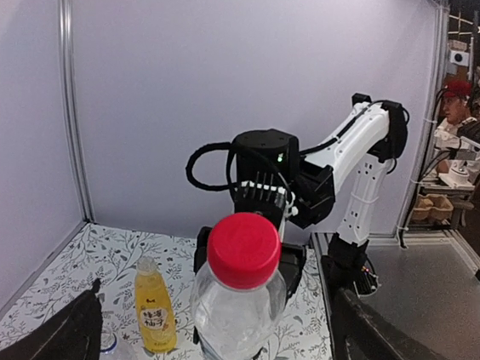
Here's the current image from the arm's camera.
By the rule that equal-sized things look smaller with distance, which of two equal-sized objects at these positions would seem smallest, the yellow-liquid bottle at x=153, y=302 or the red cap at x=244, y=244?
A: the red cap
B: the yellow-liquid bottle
B
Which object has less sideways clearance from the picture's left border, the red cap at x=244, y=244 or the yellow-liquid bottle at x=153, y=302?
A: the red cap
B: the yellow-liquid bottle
B
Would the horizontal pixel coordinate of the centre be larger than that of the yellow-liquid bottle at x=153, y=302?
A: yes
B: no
A
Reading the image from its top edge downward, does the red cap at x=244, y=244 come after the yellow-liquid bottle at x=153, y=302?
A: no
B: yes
A
